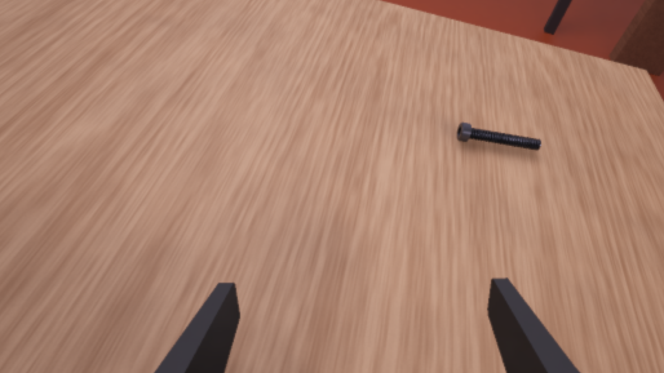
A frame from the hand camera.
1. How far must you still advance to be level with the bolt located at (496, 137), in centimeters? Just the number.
14.8
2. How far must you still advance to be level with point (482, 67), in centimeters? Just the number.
24.4
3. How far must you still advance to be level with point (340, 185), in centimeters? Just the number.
9.6
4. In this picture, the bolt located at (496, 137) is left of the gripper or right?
right
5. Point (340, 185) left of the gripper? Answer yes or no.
Yes
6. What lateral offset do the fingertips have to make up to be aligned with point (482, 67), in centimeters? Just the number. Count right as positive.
+9.9
